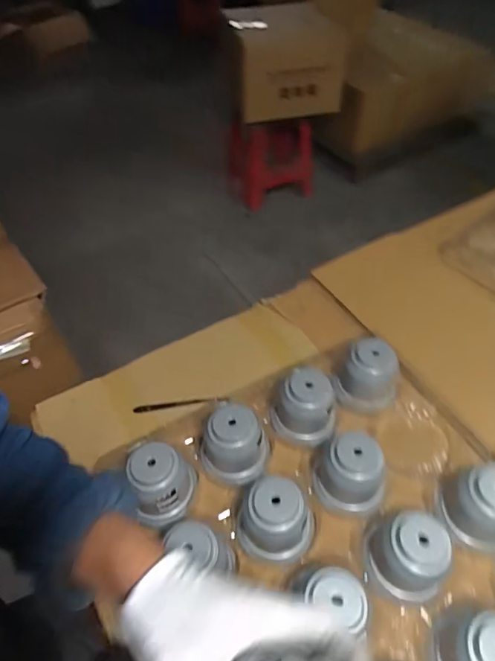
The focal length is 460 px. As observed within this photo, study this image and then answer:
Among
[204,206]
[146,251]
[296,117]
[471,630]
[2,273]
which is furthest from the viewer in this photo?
[146,251]

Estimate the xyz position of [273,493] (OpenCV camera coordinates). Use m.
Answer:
(0.029, 0.176, 0.497)

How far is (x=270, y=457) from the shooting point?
617 mm

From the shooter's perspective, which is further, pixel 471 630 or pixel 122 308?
pixel 122 308

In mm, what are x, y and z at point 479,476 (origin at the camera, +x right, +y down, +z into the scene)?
(254, 160, 503)

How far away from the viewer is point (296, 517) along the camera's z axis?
48.5 centimetres

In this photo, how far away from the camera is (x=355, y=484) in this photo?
0.509m

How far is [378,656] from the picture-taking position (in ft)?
1.457

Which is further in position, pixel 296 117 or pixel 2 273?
pixel 296 117

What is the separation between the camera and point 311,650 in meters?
0.252

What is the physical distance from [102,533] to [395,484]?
0.401 meters

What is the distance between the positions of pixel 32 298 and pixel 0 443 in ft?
2.880

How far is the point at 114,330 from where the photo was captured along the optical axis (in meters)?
1.885

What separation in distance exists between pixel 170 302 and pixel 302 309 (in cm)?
133.1

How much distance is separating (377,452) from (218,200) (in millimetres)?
1860

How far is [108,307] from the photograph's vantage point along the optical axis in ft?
6.282

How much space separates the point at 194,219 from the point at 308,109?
0.723 meters

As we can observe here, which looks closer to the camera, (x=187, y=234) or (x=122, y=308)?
(x=122, y=308)

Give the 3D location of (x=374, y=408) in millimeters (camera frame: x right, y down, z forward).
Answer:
(175, 107, 633)

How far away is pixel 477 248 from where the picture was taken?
841 millimetres

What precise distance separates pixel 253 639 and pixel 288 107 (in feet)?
6.129

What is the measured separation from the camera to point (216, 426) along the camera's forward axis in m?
0.545

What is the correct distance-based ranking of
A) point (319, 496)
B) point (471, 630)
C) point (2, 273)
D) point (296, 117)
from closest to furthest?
1. point (471, 630)
2. point (319, 496)
3. point (2, 273)
4. point (296, 117)
